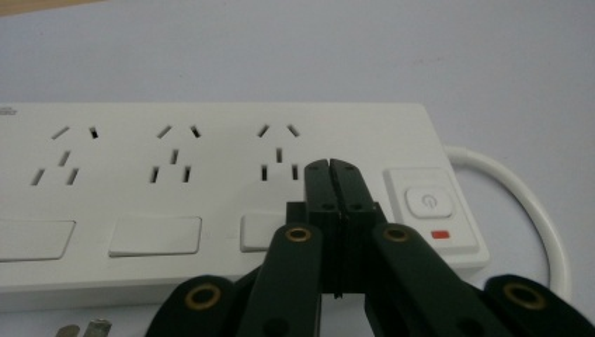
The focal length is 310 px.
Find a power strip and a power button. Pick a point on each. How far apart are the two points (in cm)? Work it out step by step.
Power strip: at (148, 187), depth ≈ 11.8 cm
Power button: at (428, 200), depth ≈ 12.1 cm
Offset in the image plane ≈ 11.1 cm
Depth offset = 12.1 - 11.8 = 0.3 cm
Straight-line distance = √(offset in the image plane² + depth offset²) = √(11.1² + 0.3²) = 11.1 cm
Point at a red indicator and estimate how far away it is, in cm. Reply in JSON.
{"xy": [438, 235], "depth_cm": 11.2}
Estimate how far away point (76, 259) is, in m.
0.100
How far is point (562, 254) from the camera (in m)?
0.132
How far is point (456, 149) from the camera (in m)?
0.158
